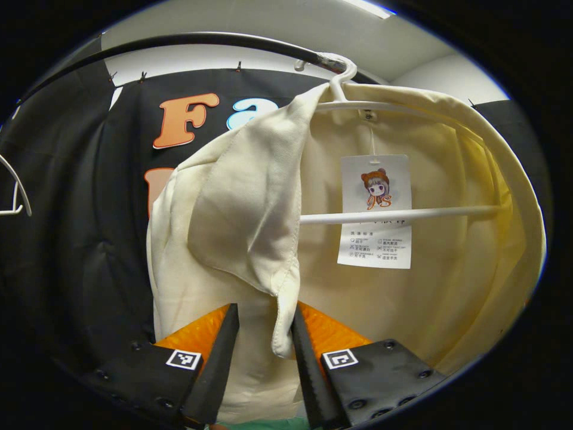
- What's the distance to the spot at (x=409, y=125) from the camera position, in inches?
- About 4.7 inches.
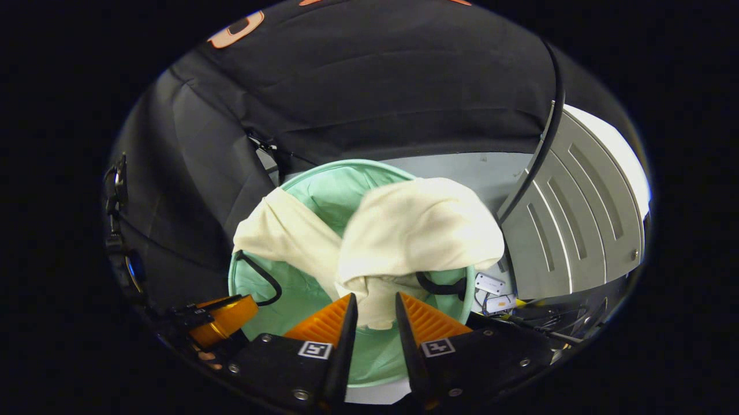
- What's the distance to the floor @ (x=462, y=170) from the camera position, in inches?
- About 34.0 inches.
